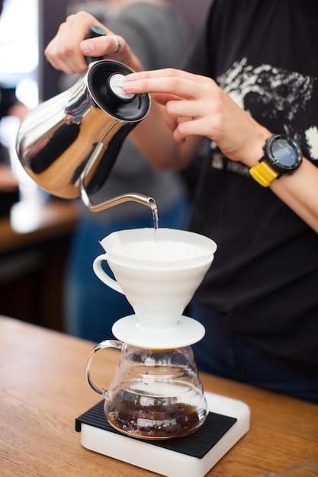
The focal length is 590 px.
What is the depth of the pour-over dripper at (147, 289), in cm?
76.6
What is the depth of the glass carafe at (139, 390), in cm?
80.0
